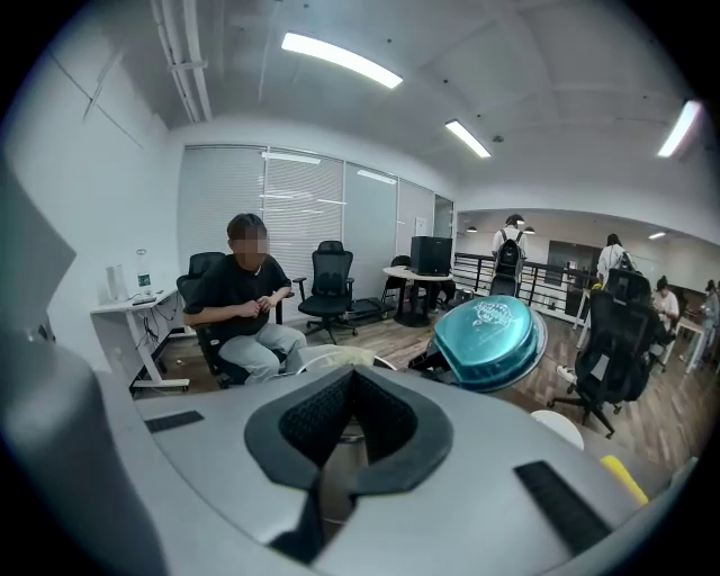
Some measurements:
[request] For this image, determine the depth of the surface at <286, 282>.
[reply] Approximately 107.0 centimeters.
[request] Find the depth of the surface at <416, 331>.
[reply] The depth is 217.9 centimeters.
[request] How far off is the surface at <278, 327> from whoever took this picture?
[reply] Around 101.2 centimeters.
